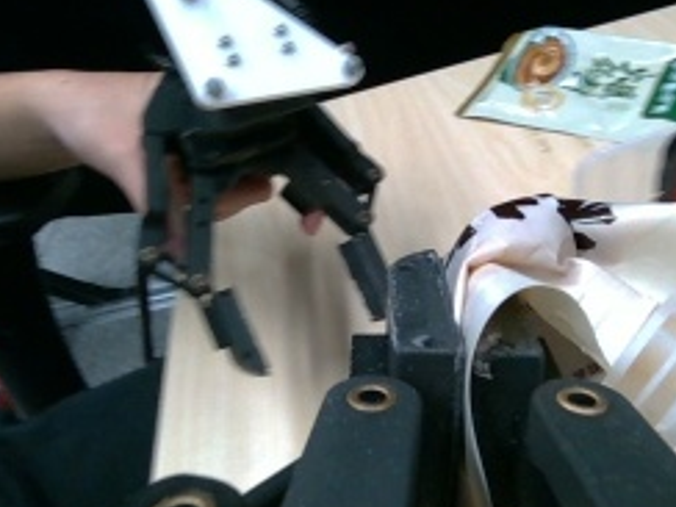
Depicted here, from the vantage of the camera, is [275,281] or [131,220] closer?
[275,281]

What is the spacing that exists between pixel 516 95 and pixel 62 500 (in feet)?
1.304

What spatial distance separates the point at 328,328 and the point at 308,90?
152 millimetres

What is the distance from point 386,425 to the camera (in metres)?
0.064

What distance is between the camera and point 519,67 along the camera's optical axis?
0.457 meters

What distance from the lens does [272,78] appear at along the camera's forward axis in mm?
221

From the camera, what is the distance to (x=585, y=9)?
83.1 cm

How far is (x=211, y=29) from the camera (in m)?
0.217

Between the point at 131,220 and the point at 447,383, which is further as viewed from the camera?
the point at 131,220

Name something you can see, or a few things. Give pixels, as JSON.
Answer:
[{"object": "spouted pouch", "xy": [613, 297]}]

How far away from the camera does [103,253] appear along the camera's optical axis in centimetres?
149.8

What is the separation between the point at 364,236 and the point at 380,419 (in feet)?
0.694

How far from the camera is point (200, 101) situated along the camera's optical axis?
21.6cm

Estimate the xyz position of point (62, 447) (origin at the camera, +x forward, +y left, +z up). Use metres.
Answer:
(0.358, 0.158, -0.112)

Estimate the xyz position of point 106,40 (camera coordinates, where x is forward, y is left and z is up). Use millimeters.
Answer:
(999, 371, 345)

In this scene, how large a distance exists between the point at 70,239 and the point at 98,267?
0.178 metres

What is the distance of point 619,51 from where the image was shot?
444 mm

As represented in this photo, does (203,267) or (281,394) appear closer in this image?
(203,267)
